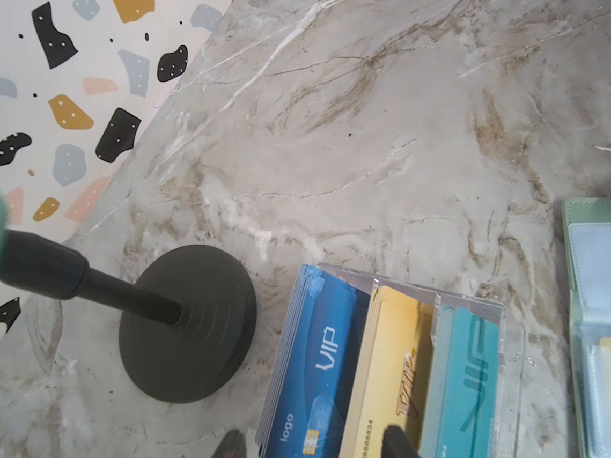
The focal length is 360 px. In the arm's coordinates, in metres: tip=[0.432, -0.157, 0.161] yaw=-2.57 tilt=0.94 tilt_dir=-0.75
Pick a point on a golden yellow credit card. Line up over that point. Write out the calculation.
Golden yellow credit card: at (389, 393)
Going straight down, the gripper lands at: (367, 442)
Gap right in the image ≈ 0.011 m
Gap up in the image ≈ 0.020 m
Image right, in the arm's axes = (cos(yaw), sin(yaw)) = (cos(-2.57), sin(-2.57)) = (-0.841, -0.541)
Image up, in the arm's axes = (-sin(yaw), cos(yaw)) = (0.541, -0.841)
Move = gap right × image right + gap up × image up = 0.011 × (-0.841, -0.541) + 0.020 × (0.541, -0.841) = (0.002, -0.023) m
Goal = tip + move = (0.432, -0.157) + (0.002, -0.023) = (0.434, -0.180) m
Distance to move = √(0.002² + (-0.023)²) = 0.023 m
Already lined up (within 0.02 m)? 0.023 ≥ 0.02, so no
